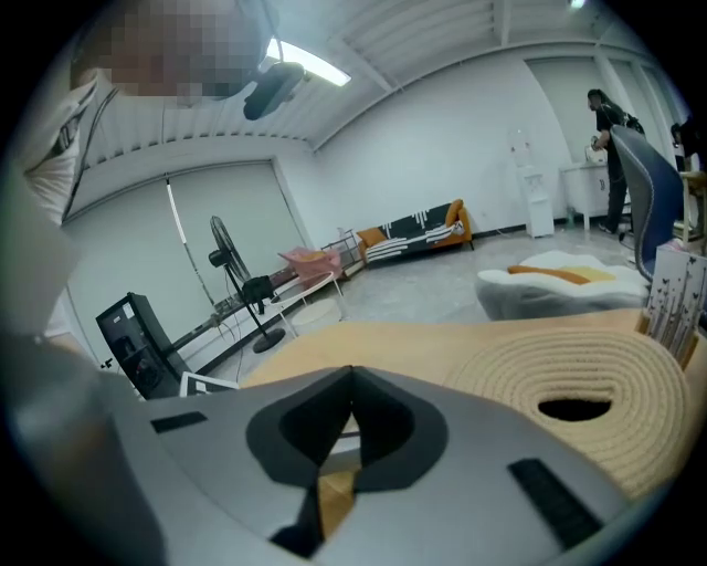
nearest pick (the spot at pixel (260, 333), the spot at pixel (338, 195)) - the spot at pixel (260, 333)
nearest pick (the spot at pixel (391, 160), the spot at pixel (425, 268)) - the spot at pixel (425, 268)
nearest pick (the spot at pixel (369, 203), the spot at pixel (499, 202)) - the spot at pixel (499, 202)
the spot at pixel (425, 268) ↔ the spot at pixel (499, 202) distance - 1.61 m
